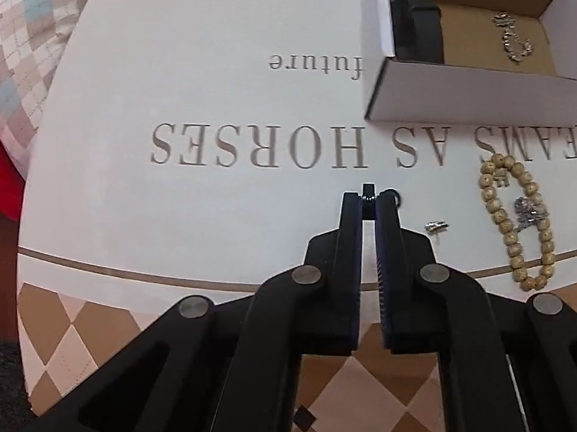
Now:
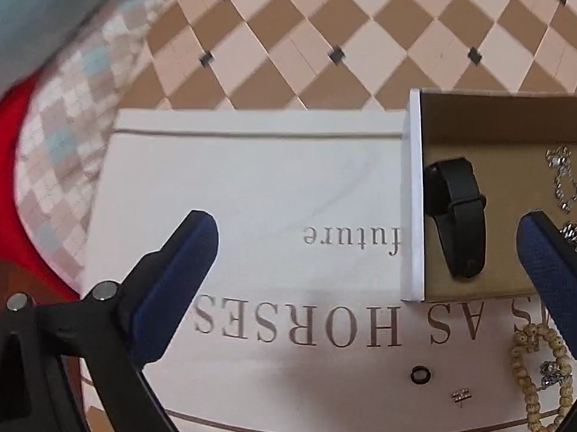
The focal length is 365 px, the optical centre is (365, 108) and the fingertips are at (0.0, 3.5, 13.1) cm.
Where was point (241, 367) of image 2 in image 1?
[197, 196]
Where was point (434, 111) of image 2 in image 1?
out of view
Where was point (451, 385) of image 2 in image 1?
[423, 214]
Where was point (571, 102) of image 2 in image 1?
out of view
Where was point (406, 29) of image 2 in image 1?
out of view
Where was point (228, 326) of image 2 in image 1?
[186, 154]
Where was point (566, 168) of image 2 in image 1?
[512, 30]
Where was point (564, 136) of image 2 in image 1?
[509, 6]
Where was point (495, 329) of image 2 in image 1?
[462, 156]
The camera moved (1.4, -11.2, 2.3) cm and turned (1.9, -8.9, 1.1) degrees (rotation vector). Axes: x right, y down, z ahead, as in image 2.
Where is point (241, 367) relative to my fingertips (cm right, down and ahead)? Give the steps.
Same point in image 1: (197, 196)
Lens distortion: too large to triangulate
Estimated depth ≈ 19.0 cm
Right of the camera ≈ -8.3 cm
Down from the camera ≈ 17.5 cm
From the fingertips = (right, down, depth) − fingertips = (-8.3, 17.5, 19.0) − (0.0, 3.5, 13.1) = (-8.3, 14.0, 5.9) cm
Is that point where the fingertips would close? no
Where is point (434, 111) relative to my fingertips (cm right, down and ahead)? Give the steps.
Same point in image 1: out of view, so can't triangulate
Estimated depth ≈ 22.9 cm
Right of the camera ≈ 4.5 cm
Down from the camera ≈ 0.2 cm
From the fingertips = (right, down, depth) − fingertips = (4.5, 0.2, 22.9) − (0.0, 3.5, 13.1) = (4.5, -3.3, 9.8) cm
Is that point where the fingertips would close? no
